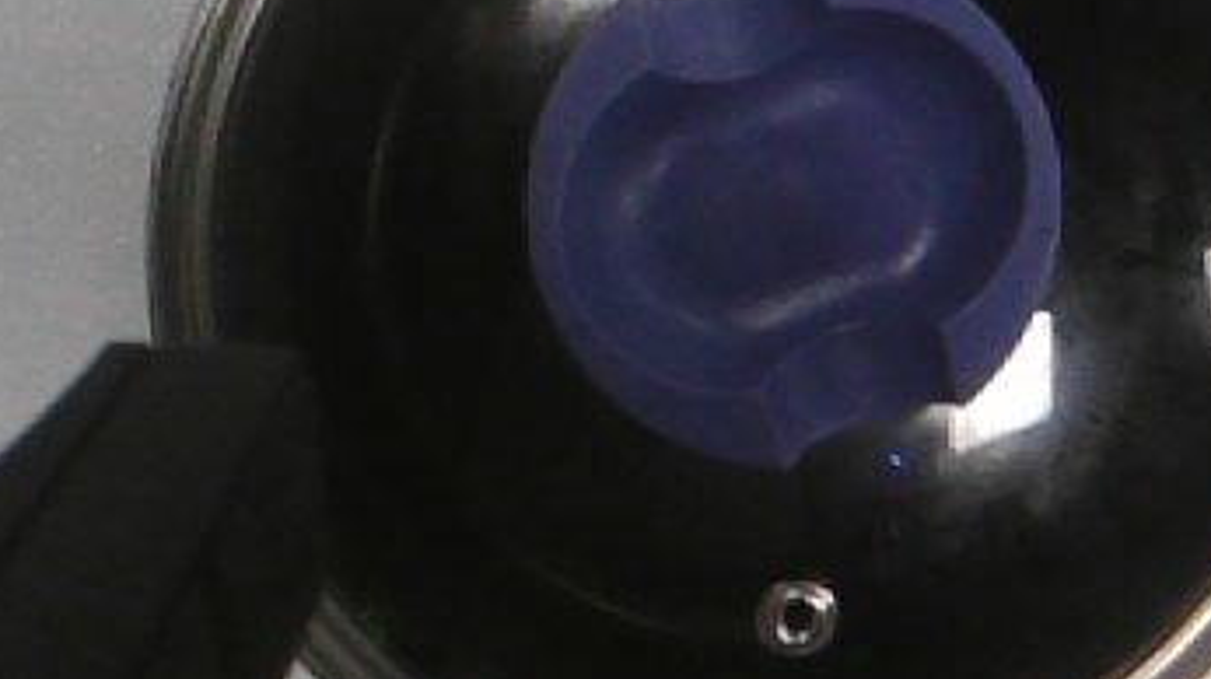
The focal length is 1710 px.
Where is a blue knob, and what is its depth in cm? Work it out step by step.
Location: (796, 166)
Edge pixels: (545, 293), (1043, 107)
Size in pixels = √((1043 - 545)² + (293 - 107)²) = 532 px
Physical size ≈ 6.0 cm
Distance = focal length × physical size / size in pixels = 1710 × 6.0 / 532 = 19.3 cm
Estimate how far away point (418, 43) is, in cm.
23.7
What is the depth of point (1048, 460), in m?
0.234
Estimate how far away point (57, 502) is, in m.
0.086
